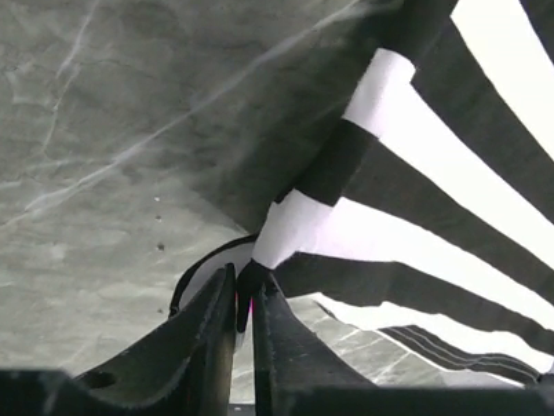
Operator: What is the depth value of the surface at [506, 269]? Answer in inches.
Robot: 12.1 in
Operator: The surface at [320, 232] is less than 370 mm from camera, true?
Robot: yes
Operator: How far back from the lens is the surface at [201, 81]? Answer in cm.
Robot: 14.4 cm
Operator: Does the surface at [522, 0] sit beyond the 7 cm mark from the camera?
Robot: yes
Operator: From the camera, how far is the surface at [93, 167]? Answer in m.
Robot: 0.154 m
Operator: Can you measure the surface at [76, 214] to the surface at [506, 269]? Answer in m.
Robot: 0.242 m
